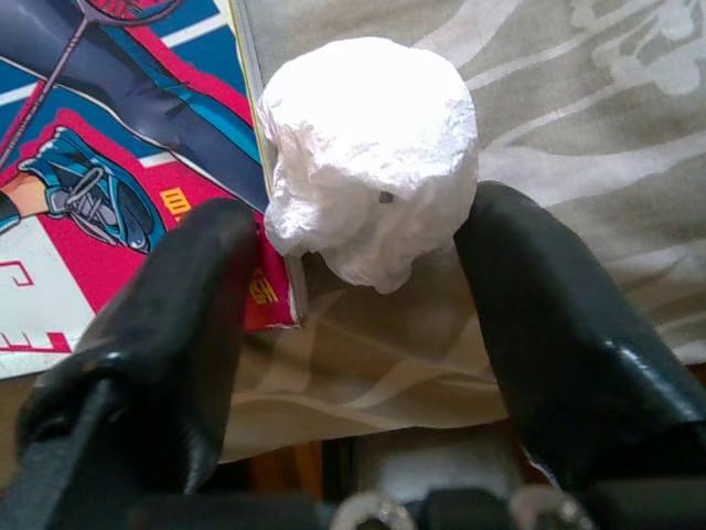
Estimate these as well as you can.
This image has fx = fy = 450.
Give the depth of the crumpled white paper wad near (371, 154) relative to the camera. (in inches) 2.9
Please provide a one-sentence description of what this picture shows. Two dark gripper fingers are positioned on either side of a crumpled white wad, which rests on patterned beige fabric beside a colourful illustrated book or magazine.
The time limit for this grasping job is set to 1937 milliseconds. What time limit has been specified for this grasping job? The specified time limit is 1937 milliseconds.
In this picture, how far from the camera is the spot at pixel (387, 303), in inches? 4.6
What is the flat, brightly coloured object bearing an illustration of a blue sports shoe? It appears to be an illustrated book or magazine.
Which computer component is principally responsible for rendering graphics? The graphics processing unit (GPU).
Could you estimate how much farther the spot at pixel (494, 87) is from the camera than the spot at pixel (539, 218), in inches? 0.9
